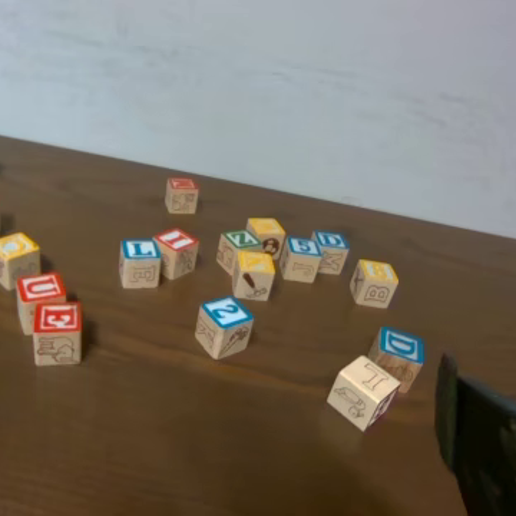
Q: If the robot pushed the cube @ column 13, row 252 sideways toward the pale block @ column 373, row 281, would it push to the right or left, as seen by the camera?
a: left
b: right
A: b
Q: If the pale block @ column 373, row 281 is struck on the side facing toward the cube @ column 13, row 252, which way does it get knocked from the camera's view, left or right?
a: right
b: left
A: a
